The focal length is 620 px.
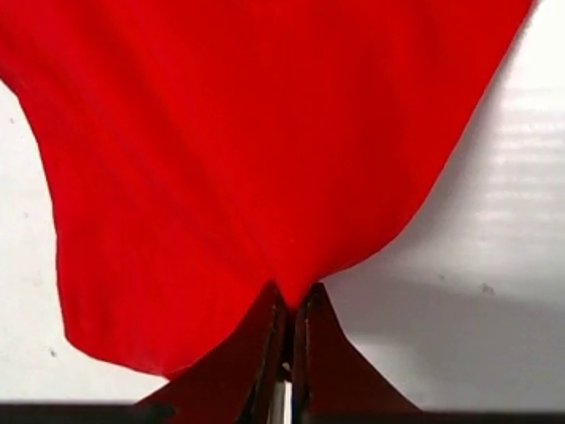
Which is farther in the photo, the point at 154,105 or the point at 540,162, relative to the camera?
the point at 154,105

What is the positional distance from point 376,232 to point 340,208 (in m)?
0.01

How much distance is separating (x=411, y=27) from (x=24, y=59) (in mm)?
131

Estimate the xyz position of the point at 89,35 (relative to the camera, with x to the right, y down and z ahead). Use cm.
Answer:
(-5.6, -5.2, 18.8)

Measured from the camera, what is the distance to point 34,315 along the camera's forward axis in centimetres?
26.4

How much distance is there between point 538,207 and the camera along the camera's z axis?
15.3 cm

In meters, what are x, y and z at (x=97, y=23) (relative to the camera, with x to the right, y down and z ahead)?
(-0.054, -0.055, 0.187)

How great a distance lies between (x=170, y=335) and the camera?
0.708 ft

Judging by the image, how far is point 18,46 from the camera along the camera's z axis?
211mm

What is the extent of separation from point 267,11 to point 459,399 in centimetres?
12.1

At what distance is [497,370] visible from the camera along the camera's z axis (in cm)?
16.9

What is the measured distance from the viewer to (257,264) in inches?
7.15

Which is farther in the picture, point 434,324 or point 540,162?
point 434,324

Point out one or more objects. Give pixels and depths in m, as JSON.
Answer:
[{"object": "cloth", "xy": [261, 78], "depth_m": 0.167}]

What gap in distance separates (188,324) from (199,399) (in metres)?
0.13

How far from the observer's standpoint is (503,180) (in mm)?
156

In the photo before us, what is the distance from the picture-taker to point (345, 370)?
0.09m

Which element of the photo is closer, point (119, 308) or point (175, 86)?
point (175, 86)
